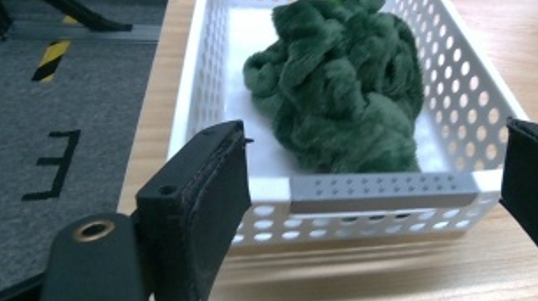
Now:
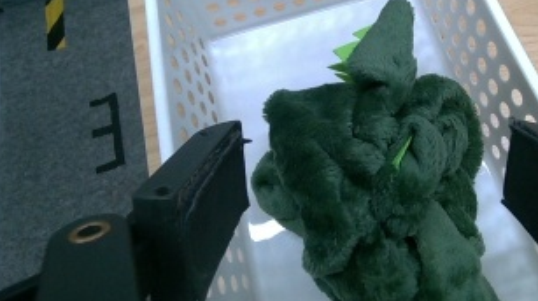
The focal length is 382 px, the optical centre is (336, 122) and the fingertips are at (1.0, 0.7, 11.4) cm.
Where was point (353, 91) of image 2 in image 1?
[339, 1]
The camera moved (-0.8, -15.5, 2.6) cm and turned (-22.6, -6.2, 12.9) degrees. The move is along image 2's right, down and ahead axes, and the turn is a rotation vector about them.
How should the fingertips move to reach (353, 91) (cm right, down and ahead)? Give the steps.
In image 1: (339, 1)
Lens distortion: small
Corrected for the turn = (339, 1) rotated by (22.6, 6.2, -12.9) degrees = (333, -202)
Disparity in y = -202 − 91 = -293 px
Pixels from centre = -202 − 122 = -324 px
Depth = (focal length × move down − pixels from centre × move ahead) ÷ disparity = (382 × (-15.5) − (-324) × 2.6) ÷ (-293) = (-5921 − (-842.4)) ÷ (-293) = -5078.6 ÷ (-293) = 17.3 cm
Right of the camera = (x − centre x) × depth ÷ focal length = (353 − 336) × 17.3 ÷ 382 = 0.8 cm
Down from the camera = (y − centre y) × depth ÷ focal length = (91 − 122) × 17.3 ÷ 382 = -1.4 cm
Offset = (right, down, depth) − fingertips = (0.8, -1.4, 17.3) − (1.0, 0.7, 11.4) = (-0.2, -2.1, 5.9) cm
Between the fingers? no
